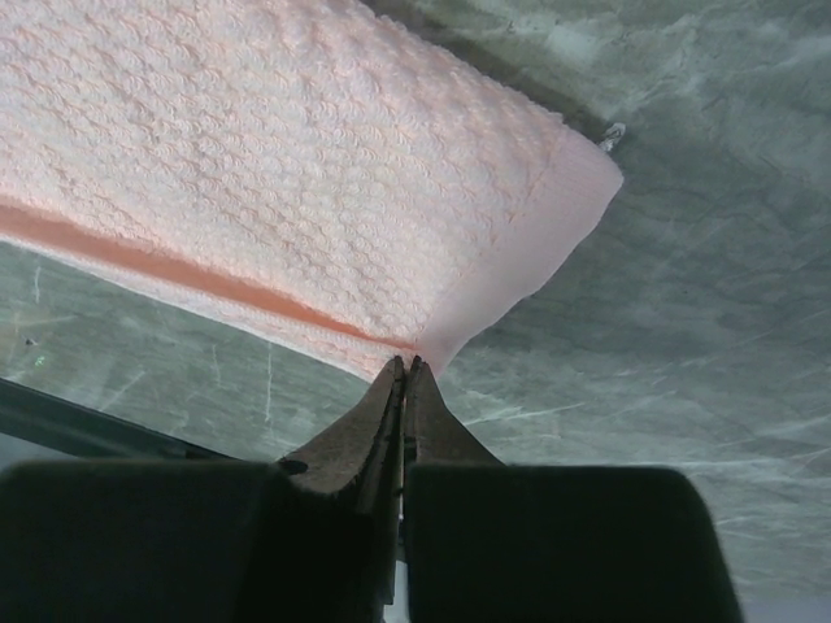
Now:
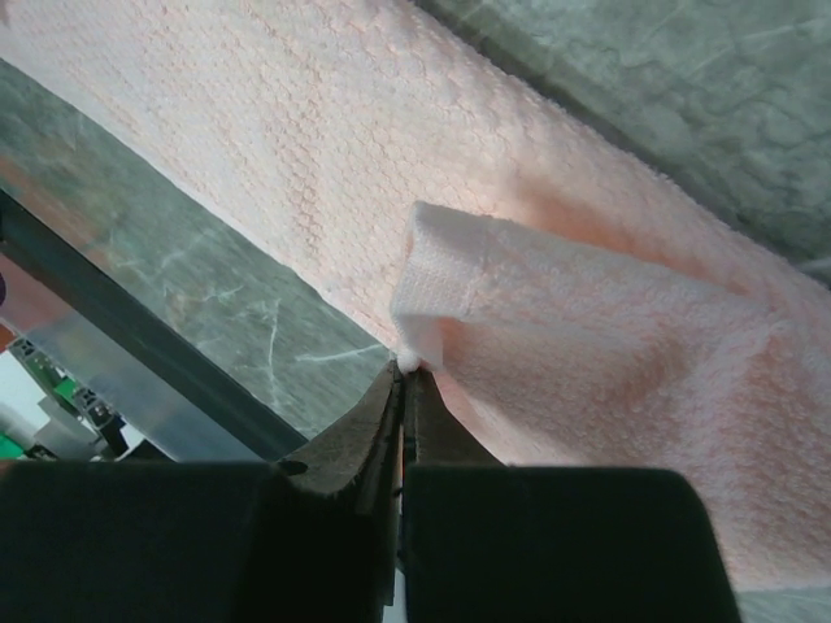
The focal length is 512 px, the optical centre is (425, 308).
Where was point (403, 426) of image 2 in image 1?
on the gripper
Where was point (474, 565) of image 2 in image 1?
on the gripper
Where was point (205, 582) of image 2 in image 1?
on the gripper
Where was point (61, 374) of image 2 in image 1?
out of view
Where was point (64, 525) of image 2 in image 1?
on the gripper
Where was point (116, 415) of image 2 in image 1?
out of view
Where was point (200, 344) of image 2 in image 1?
out of view
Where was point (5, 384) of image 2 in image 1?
out of view
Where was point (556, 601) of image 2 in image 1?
on the gripper
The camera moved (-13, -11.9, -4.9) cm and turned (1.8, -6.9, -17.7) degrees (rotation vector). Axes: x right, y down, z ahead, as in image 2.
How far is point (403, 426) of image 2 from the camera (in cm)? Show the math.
In image 1: it moves with the camera, so can't triangulate
Depth ≈ 9.9 cm
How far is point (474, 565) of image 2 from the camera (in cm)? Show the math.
In image 1: it moves with the camera, so can't triangulate
Depth ≈ 3.0 cm
